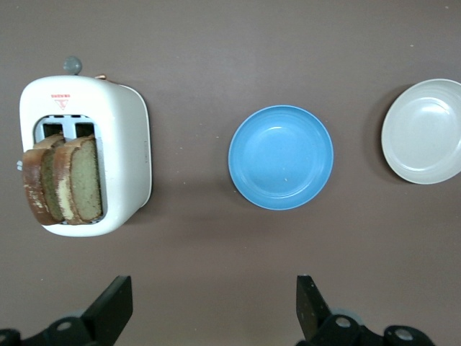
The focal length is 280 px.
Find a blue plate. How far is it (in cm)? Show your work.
Location: (280, 157)
Edges: (227, 157), (333, 157)
Size in pixels = 333 - 227 = 106 px
True size ~ 20.0 cm
Distance from the camera = focal length * true size / size in pixels = 280 * 20.0 / 106 = 52.8 cm
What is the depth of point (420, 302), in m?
0.624
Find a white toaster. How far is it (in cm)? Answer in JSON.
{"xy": [126, 166], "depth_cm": 39.8}
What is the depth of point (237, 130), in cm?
50.8
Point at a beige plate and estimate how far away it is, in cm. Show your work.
Location: (425, 131)
Edges: (421, 82), (421, 184)
Size in pixels = 184 - 82 = 102 px
True size ~ 19.4 cm
Distance from the camera = focal length * true size / size in pixels = 280 * 19.4 / 102 = 53.3 cm
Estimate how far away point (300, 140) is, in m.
0.535
